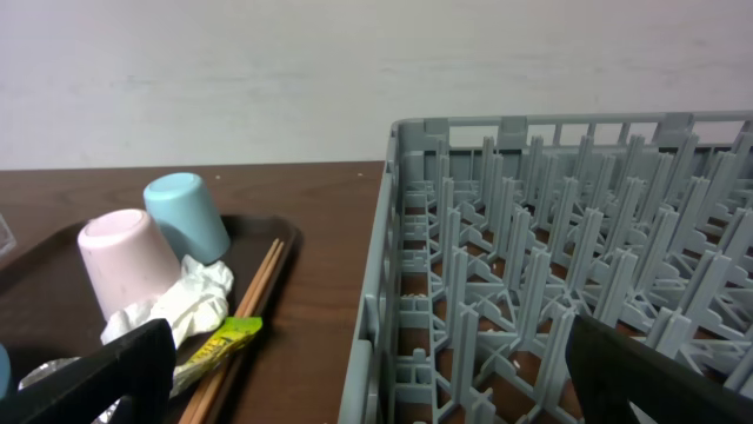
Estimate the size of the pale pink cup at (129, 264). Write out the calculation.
Physical span ≈ 8.0 cm
Opposite edges: (107, 214), (145, 298)
Apparent span = √((145 - 107)² + (298 - 214)²) = 92 px
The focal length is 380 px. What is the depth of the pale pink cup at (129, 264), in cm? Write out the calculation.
Depth = focal length × physical span / apparent span = 380 × 8.0 / 92 = 33.0 cm
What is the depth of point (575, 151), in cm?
45.1
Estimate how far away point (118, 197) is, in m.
0.56
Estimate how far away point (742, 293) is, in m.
0.31
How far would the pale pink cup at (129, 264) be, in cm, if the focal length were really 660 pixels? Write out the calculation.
Depth = focal length × physical span / apparent span = 660 × 8.0 / 92 = 57.4 cm
